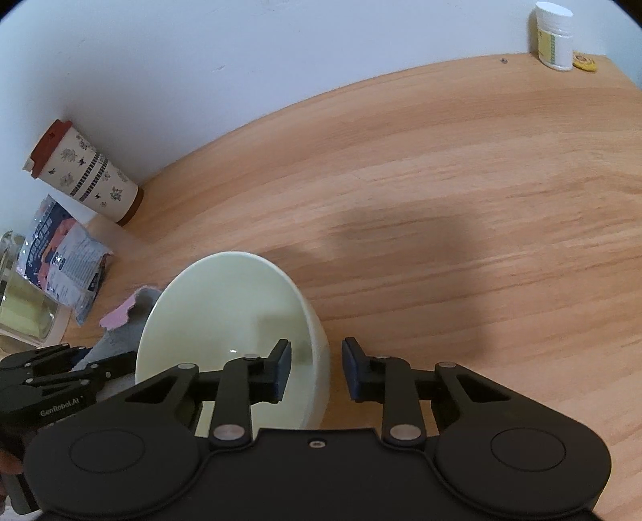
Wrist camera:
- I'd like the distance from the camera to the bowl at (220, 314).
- approximately 15.6 cm
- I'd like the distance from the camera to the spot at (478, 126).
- approximately 18.4 cm
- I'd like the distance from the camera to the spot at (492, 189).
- approximately 16.3 cm
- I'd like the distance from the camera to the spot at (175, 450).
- approximately 4.6 cm
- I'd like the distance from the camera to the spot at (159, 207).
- approximately 32.9 cm
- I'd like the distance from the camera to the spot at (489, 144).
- approximately 17.5 cm
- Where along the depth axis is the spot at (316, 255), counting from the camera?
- approximately 20.1 cm
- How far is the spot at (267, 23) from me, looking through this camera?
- approximately 20.0 cm
